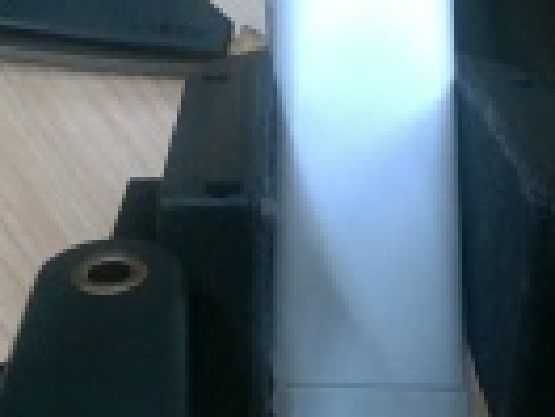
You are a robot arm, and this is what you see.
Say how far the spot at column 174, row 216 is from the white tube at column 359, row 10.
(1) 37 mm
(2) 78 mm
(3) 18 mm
1
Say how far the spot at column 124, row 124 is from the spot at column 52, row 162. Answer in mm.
17 mm
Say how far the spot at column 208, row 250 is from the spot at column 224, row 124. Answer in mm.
17 mm
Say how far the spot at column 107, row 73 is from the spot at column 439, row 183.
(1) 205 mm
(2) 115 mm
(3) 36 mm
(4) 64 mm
2
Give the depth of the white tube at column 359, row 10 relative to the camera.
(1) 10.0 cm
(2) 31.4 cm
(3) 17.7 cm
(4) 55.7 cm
1
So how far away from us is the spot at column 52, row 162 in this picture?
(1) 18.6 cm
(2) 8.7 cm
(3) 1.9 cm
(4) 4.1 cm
1
